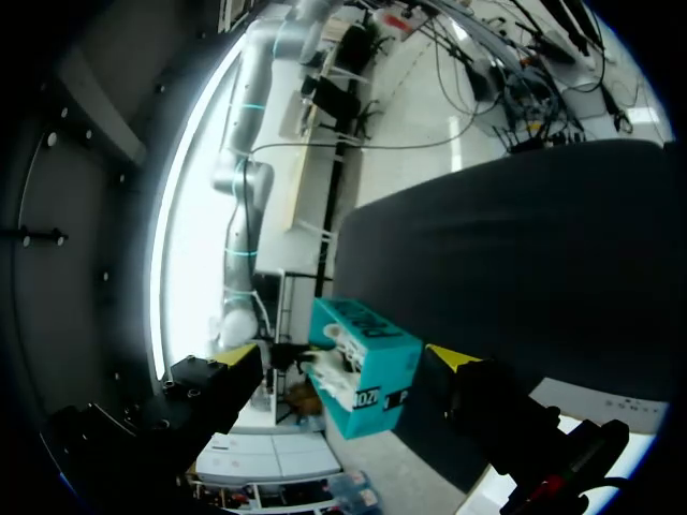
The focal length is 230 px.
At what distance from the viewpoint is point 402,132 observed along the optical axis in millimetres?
1977

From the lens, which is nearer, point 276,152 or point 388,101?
point 388,101

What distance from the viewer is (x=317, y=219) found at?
3479 mm

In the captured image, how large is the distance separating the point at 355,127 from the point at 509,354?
122.51 inches

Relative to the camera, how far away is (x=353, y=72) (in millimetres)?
3317

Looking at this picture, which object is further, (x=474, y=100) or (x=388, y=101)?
(x=388, y=101)

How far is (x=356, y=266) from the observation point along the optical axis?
34.34 inches

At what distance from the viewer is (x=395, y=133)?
2095 mm

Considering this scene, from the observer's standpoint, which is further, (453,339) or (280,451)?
(280,451)

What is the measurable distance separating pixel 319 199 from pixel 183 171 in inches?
86.88

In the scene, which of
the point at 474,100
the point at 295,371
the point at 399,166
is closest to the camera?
the point at 474,100

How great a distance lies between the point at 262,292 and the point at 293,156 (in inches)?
81.74

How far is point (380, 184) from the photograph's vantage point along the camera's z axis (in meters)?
2.293

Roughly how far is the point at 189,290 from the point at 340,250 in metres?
2.733

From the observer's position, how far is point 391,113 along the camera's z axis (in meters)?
2.190

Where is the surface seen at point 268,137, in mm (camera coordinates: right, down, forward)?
(-1149, -1924, 2965)

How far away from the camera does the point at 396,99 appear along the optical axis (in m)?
2.094

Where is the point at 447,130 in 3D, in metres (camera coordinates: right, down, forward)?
(0.807, -1.040, 1.419)

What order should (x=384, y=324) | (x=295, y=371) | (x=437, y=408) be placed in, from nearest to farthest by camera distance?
(x=437, y=408) < (x=384, y=324) < (x=295, y=371)

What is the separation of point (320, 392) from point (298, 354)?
142 mm

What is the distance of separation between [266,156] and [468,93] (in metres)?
2.905

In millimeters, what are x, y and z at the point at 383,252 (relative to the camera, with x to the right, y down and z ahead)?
(126, -34, 712)

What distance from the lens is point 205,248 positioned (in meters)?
2.720
